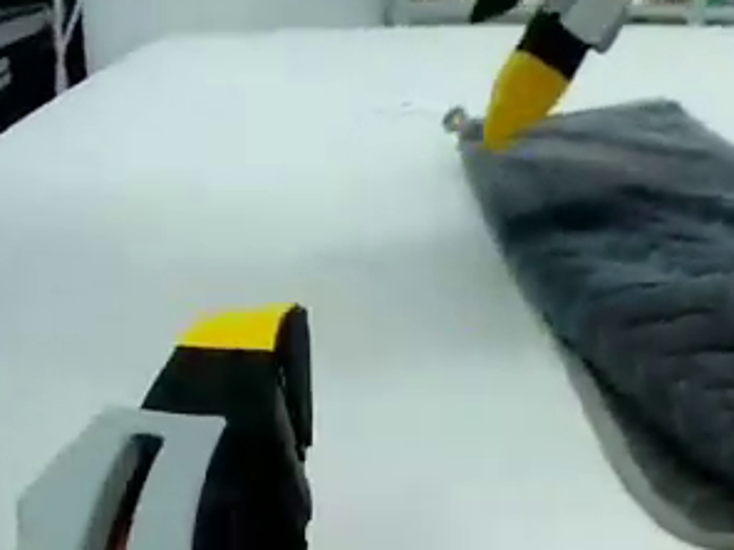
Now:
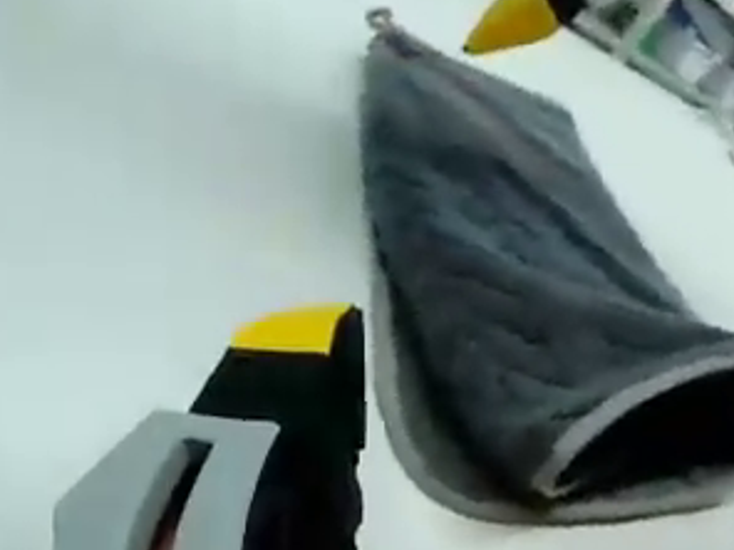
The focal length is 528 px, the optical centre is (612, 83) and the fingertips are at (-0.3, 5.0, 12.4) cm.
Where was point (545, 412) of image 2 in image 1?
out of view
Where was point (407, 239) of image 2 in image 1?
[577, 311]
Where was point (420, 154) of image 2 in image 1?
[551, 223]
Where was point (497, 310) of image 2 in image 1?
[691, 338]
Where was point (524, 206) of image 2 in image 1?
[673, 217]
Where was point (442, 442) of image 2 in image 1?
[697, 491]
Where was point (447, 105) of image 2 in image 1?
[555, 161]
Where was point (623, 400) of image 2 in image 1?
out of view
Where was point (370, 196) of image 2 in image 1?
[527, 290]
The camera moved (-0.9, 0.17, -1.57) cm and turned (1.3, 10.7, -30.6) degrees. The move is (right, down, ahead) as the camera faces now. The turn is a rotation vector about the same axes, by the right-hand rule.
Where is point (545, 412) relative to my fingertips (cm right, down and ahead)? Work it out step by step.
Match in image 1: out of view, so can't triangulate
Depth by eye ≈ 14.1 cm
Right of the camera ≈ -2.1 cm
Down from the camera ≈ 10.3 cm
From the fingertips = (right, down, depth) - fingertips = (-2.1, 10.3, 14.1) - (-0.3, 5.0, 12.4) = (-1.8, 5.3, 1.7) cm
Is that point where the fingertips would close? no
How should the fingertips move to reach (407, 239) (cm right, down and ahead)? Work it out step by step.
Match in image 1: (577, 311)
Lens distortion: too large to triangulate
Depth by eye ≈ 19.6 cm
Right of the camera ≈ -8.3 cm
Down from the camera ≈ 6.3 cm
From the fingertips = (right, down, depth) - fingertips = (-8.3, 6.3, 19.6) - (-0.3, 5.0, 12.4) = (-8.0, 1.3, 7.2) cm
Is that point where the fingertips would close? no
